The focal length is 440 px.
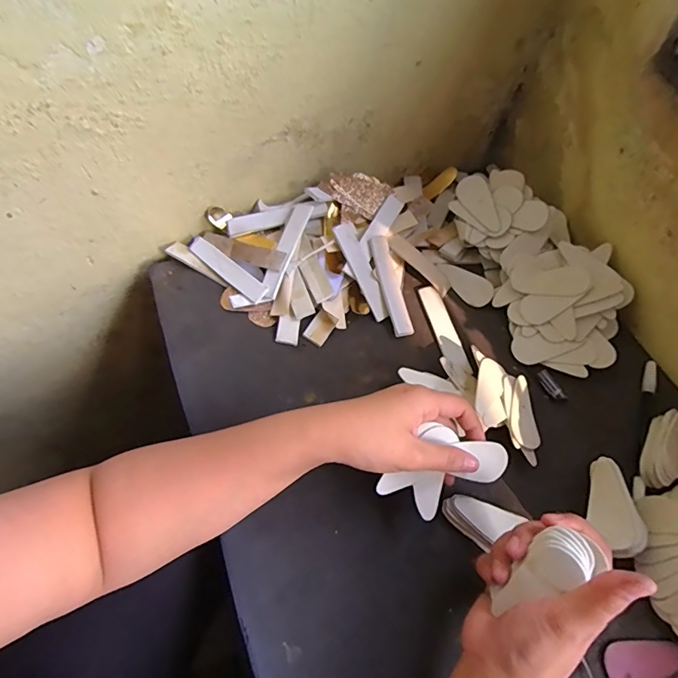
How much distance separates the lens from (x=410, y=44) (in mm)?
414

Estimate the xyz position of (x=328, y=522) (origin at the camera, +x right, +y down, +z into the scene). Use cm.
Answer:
(-0.8, 14.8, 36.0)

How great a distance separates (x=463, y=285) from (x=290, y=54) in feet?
0.906

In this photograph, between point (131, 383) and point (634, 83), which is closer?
point (634, 83)

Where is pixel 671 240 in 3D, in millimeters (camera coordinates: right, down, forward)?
(302, -89, 404)

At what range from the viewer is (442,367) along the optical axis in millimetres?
427

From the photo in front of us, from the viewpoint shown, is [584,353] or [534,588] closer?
[534,588]

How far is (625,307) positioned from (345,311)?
0.953 ft

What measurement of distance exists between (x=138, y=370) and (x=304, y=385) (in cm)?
37.7

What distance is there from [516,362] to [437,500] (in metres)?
0.183

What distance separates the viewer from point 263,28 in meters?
0.348

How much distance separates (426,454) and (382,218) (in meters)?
0.269

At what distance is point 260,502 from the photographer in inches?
13.41

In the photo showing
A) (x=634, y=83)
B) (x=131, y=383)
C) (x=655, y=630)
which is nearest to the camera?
(x=655, y=630)

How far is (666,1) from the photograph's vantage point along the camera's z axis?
0.346 metres

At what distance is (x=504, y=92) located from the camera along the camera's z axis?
19.81 inches

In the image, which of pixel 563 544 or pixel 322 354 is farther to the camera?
pixel 322 354

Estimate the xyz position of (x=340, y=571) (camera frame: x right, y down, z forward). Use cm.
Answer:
(0.1, 18.2, 34.9)

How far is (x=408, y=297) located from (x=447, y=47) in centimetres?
24.4

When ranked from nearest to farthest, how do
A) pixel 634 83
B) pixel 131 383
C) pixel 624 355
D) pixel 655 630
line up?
pixel 655 630 < pixel 634 83 < pixel 624 355 < pixel 131 383

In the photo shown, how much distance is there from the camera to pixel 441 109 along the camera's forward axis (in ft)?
1.608

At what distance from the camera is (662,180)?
0.393 metres

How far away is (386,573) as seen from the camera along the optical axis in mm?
349
